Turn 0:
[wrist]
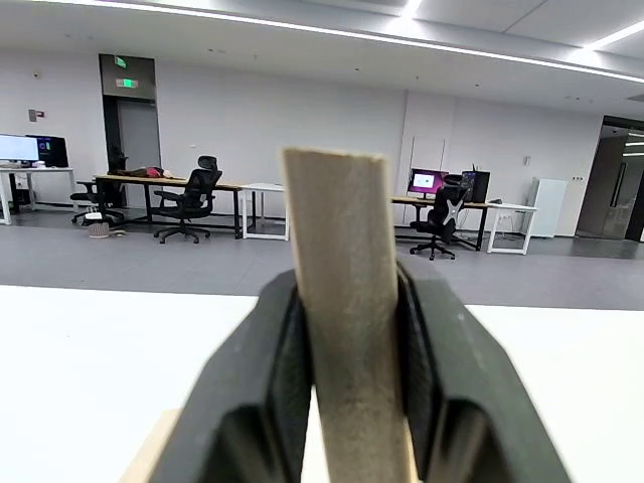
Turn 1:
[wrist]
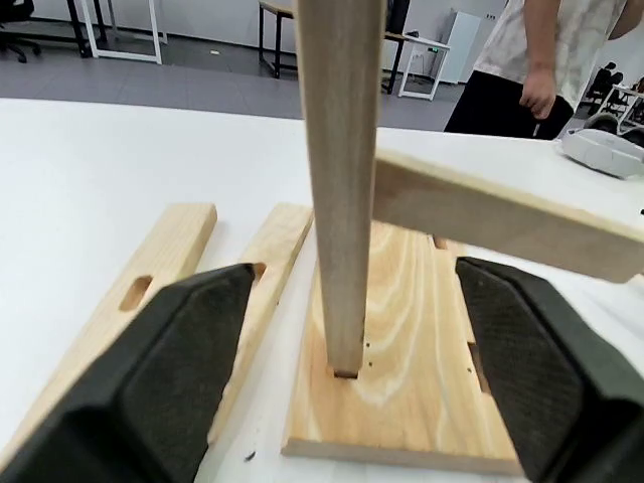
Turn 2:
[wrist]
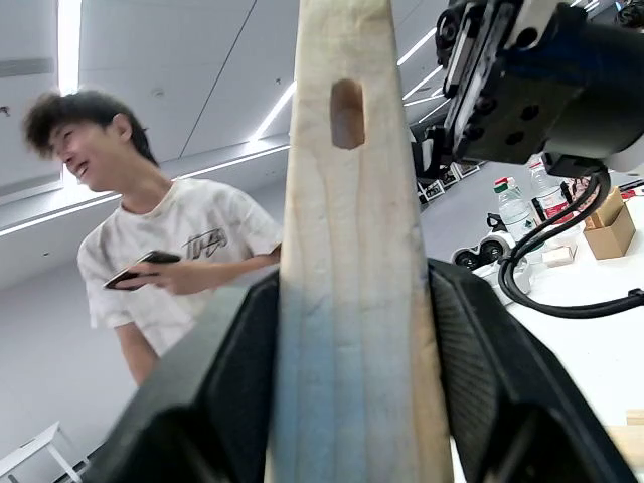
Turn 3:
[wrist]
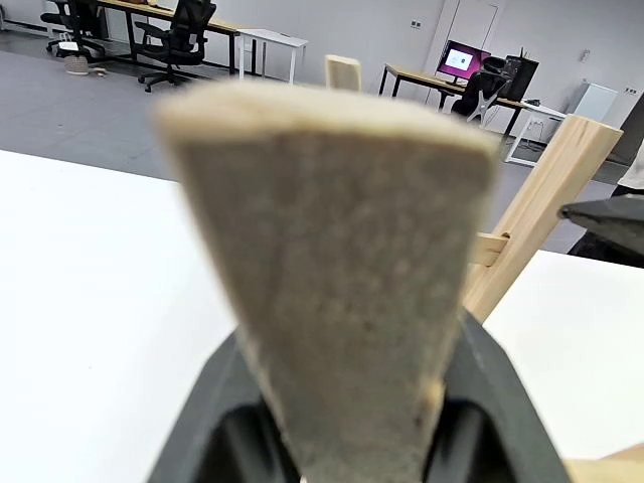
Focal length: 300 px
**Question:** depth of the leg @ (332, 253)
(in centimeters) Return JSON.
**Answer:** {"answer_cm": 4.4}

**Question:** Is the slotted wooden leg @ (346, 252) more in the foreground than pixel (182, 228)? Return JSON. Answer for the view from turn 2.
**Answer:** {"answer": true}

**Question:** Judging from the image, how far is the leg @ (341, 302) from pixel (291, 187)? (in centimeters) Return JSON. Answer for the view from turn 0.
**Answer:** {"answer_cm": 2.9}

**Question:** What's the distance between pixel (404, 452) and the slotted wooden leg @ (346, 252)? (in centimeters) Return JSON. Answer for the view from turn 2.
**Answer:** {"answer_cm": 4.9}

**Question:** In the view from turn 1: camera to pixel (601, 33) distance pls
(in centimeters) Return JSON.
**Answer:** {"answer_cm": 94.7}

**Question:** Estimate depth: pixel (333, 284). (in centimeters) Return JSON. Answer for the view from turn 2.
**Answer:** {"answer_cm": 8.1}

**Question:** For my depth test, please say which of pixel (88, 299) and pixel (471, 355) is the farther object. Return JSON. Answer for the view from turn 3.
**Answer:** {"answer": "pixel (88, 299)"}

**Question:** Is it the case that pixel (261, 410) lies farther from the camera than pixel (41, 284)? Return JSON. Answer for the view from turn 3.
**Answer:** {"answer": false}

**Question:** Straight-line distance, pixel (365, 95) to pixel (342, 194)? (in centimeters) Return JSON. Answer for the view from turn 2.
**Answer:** {"answer_cm": 3.5}

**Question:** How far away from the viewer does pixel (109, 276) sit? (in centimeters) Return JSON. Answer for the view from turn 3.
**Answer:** {"answer_cm": 32.5}

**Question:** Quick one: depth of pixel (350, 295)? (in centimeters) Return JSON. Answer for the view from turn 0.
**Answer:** {"answer_cm": 7.1}

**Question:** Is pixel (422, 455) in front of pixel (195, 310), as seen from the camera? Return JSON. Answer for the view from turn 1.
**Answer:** {"answer": false}

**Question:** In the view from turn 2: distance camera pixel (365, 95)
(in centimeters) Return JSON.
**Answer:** {"answer_cm": 9.6}

